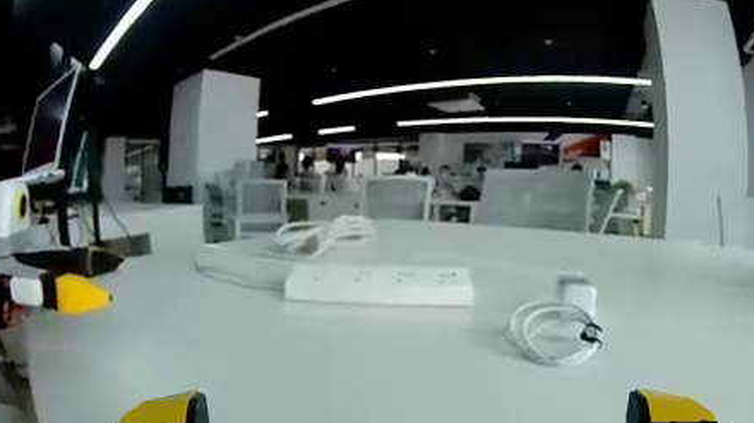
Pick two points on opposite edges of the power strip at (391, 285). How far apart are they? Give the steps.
True size ≈ 20.3 cm
Edges: (285, 283), (472, 287)
Apparent size = √((472 - 285)² + (287 - 283)²) = 187 px
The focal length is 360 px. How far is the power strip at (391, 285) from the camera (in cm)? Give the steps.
Depth = focal length · true size / apparent size = 360 · 20.3 / 187 = 39.1 cm
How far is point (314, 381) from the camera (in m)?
0.224
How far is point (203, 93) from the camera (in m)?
4.228
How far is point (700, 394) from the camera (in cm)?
17.7
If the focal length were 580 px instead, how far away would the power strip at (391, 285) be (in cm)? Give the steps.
Depth = focal length · true size / apparent size = 580 · 20.3 / 187 = 63.0 cm
